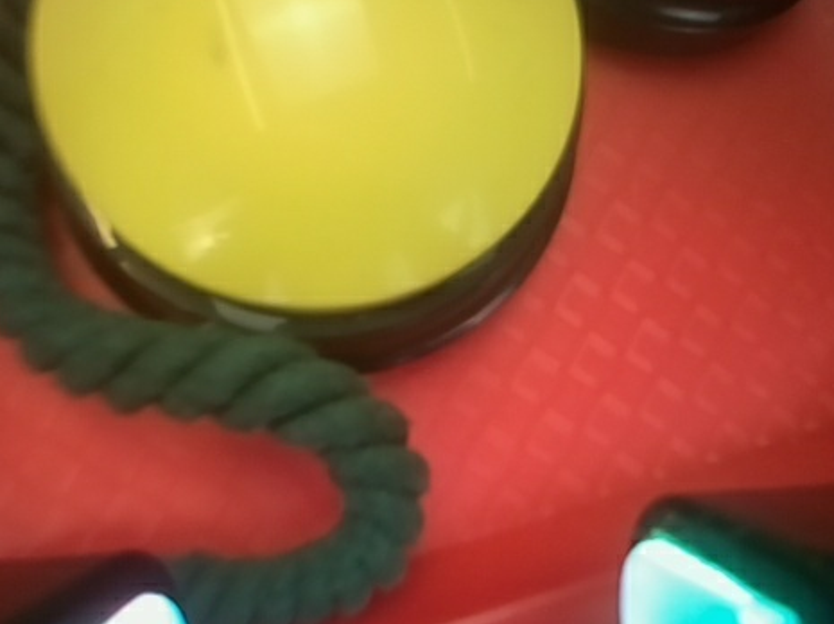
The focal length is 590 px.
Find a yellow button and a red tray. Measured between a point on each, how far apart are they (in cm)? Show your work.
Yellow button: pixel (311, 124), depth ~ 7.1 cm
Red tray: pixel (770, 300), depth ~ 11.6 cm
Gap across the image ~ 8.5 cm
Depth gap = 11.6 - 7.1 = 4.5 cm
Straight-line distance = sqrt(gap across the image**2 + depth gap**2) = sqrt(8.5**2 + 4.5**2) = 9.6 cm
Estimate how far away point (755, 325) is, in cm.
11.5
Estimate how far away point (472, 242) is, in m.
0.07
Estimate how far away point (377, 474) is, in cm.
7.8
